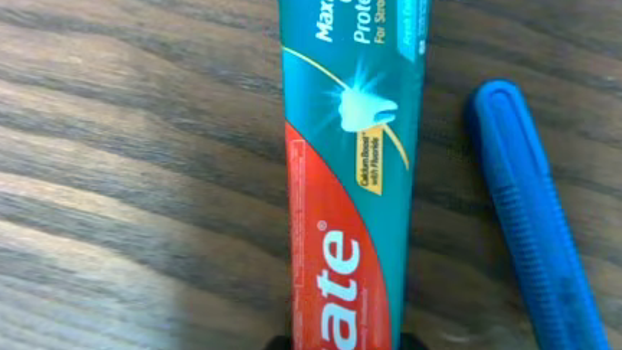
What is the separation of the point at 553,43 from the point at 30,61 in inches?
4.39

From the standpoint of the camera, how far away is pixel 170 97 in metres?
0.102

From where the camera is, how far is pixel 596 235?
0.307 feet

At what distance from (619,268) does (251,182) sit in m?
0.079

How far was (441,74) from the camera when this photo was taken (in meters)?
0.097

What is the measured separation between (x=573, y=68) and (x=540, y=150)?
0.94 inches

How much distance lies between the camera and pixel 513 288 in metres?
0.095

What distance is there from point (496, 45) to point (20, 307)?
0.117 m

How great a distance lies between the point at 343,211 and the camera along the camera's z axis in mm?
72

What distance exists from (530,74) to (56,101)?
0.101 m

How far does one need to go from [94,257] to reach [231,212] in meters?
0.032

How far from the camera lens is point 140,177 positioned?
0.103m

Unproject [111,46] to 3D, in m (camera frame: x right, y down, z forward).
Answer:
(-0.043, -0.027, 0.104)

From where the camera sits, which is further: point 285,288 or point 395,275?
point 285,288

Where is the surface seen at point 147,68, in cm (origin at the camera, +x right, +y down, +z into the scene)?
(-3.5, -2.3, 10.3)

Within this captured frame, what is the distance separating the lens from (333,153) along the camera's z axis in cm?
7.2

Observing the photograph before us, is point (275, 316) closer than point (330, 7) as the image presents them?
No

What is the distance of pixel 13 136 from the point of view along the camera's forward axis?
10.5 centimetres

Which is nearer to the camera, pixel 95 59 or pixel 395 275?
pixel 395 275

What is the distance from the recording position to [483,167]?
0.293 feet

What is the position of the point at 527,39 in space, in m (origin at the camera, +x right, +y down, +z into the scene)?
(0.045, -0.028, 0.095)
